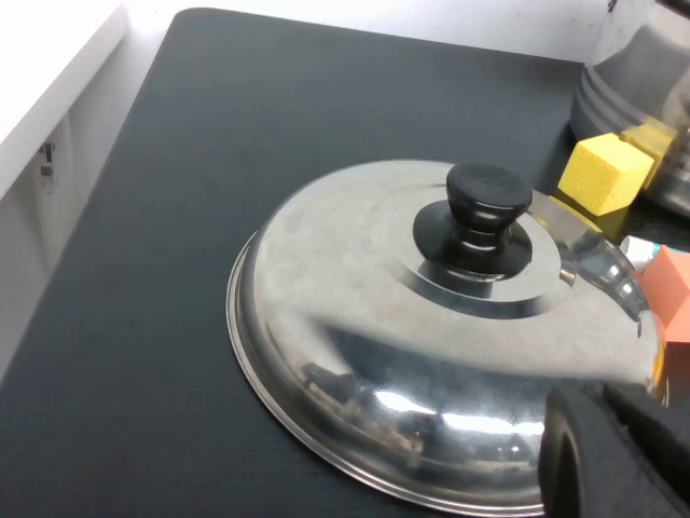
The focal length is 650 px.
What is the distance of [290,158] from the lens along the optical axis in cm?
41.9

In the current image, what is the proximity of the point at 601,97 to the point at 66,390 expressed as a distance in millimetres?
388

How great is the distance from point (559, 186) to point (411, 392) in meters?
0.251

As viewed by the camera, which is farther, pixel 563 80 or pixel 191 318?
pixel 563 80

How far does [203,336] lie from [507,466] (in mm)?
140

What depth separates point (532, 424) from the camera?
236 mm

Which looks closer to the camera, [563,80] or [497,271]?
[497,271]

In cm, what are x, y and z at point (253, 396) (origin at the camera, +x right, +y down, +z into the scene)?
(-3.6, 5.3, 27.0)

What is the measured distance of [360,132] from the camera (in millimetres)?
458

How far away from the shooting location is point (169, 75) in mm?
481

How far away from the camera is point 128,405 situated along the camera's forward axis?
0.849 ft

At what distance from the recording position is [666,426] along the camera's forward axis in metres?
0.094

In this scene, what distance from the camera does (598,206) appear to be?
1.358 ft

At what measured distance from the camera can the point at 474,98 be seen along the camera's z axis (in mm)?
528

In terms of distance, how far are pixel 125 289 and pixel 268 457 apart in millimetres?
112

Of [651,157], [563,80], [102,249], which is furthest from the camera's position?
[563,80]

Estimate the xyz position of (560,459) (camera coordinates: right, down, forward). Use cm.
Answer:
(3.4, 2.9, 10.1)

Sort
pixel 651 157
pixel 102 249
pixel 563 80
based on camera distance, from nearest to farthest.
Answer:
pixel 102 249
pixel 651 157
pixel 563 80

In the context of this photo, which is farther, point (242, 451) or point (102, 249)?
point (102, 249)

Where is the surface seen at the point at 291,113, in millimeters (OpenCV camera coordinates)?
(-35, -109, 464)

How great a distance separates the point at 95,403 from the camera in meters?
0.257

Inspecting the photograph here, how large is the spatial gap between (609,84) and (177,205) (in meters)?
0.302

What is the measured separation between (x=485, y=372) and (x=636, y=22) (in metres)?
0.299
